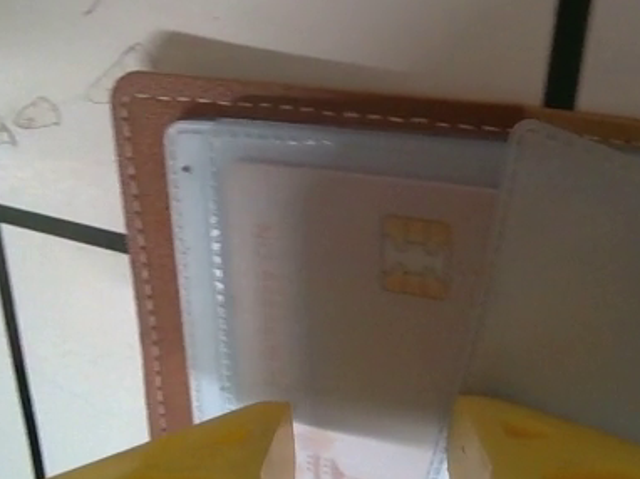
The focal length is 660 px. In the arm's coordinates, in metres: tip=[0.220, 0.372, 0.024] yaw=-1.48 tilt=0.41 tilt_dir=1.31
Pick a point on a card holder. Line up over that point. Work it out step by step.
Card holder: pixel (144, 268)
Spot straight below the gripper: (383, 420)
Gap right in the image ~ -0.041 m
Gap up in the image ~ 0.017 m
Image right, in the arm's axes = (cos(yaw), sin(yaw)) = (cos(-1.48), sin(-1.48)) = (0.091, -0.996)
Image up, in the arm's axes = (-sin(yaw), cos(yaw)) = (0.996, 0.091)
Move = gap right * image right + gap up * image up = -0.041 * (0.091, -0.996) + 0.017 * (0.996, 0.091) = (0.013, 0.042) m
Target = tip + move = (0.220, 0.372) + (0.013, 0.042) = (0.233, 0.414) m
Distance to move = sqrt(0.013**2 + 0.042**2) = 0.044 m
Lined up before the move (within 0.02 m)? 0.044 >= 0.02, so no
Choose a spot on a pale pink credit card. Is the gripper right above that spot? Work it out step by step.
Pale pink credit card: pixel (329, 303)
Spot straight below the gripper: (383, 420)
Gap right in the image ~ -0.007 m
Gap up in the image ~ 0.018 m
Image right, in the arm's axes = (cos(yaw), sin(yaw)) = (cos(-1.48), sin(-1.48)) = (0.091, -0.996)
Image up, in the arm's axes = (-sin(yaw), cos(yaw)) = (0.996, 0.091)
Move = gap right * image right + gap up * image up = -0.007 * (0.091, -0.996) + 0.018 * (0.996, 0.091) = (0.017, 0.009) m
Target = tip + move = (0.220, 0.372) + (0.017, 0.009) = (0.237, 0.381) m
Distance to move = sqrt(0.017**2 + 0.009**2) = 0.019 m
Lined up (within 0.02 m)? 0.019 < 0.02, so yes
